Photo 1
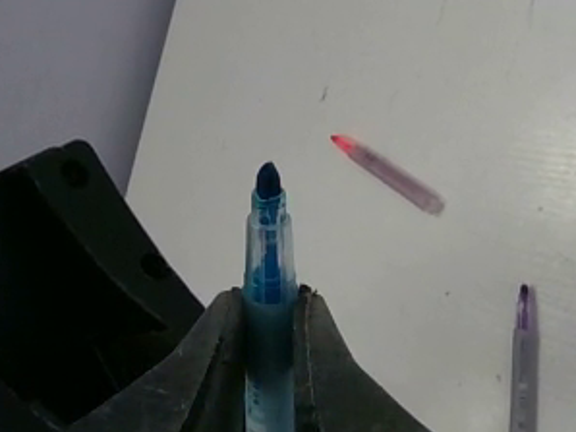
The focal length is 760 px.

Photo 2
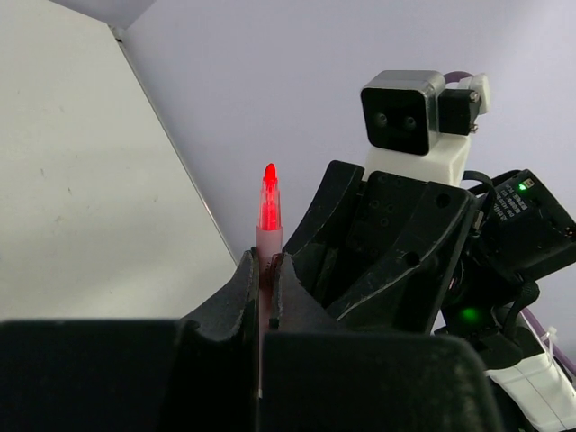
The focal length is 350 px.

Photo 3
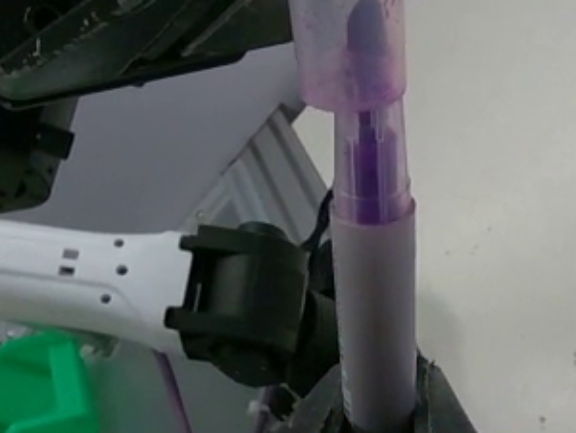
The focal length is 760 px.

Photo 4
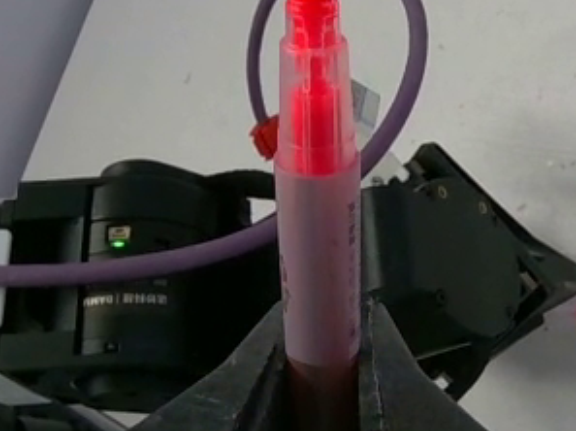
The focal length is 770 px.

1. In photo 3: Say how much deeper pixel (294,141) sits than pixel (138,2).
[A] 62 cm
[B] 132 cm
[A] 62 cm
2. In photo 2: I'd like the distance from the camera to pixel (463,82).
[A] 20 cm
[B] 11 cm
[A] 20 cm
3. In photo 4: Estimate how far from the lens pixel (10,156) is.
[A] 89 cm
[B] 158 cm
[A] 89 cm
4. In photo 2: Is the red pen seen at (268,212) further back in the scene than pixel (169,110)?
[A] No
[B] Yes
[A] No
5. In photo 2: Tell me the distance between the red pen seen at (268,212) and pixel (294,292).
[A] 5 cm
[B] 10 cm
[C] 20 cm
[A] 5 cm
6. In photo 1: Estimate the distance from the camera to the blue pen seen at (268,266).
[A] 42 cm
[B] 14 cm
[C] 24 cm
[B] 14 cm
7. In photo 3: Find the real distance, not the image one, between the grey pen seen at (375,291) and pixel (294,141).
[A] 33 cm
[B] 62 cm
[B] 62 cm
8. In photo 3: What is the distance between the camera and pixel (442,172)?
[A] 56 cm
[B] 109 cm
[A] 56 cm
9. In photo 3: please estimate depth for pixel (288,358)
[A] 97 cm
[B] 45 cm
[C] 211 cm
[B] 45 cm
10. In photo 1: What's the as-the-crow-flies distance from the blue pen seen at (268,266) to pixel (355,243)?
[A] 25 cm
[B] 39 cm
[B] 39 cm
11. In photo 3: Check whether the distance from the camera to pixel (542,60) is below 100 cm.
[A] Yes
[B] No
[A] Yes
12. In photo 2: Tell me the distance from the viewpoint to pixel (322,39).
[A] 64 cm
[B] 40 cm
[A] 64 cm
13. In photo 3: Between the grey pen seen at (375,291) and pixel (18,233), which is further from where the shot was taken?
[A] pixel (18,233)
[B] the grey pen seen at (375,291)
[A] pixel (18,233)
